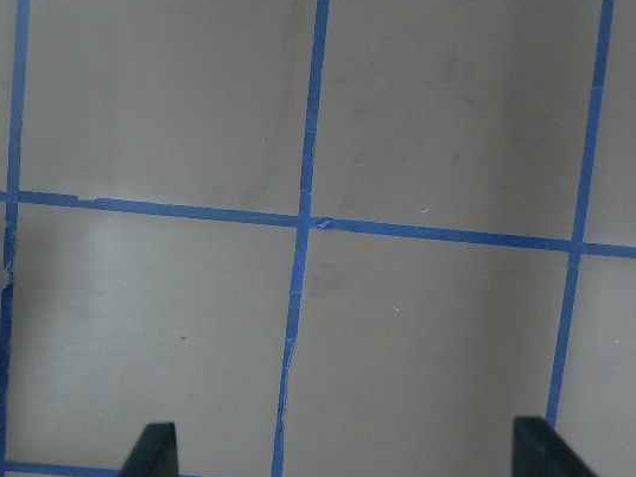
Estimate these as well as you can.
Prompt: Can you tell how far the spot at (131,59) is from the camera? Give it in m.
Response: 0.445 metres

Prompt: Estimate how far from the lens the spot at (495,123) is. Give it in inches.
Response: 18.4 inches

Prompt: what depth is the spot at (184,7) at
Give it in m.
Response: 0.443 metres

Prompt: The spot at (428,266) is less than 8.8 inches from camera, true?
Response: Nope

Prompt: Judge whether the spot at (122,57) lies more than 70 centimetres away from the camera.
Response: Nope

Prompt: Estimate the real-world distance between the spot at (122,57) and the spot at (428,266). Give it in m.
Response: 0.309 metres

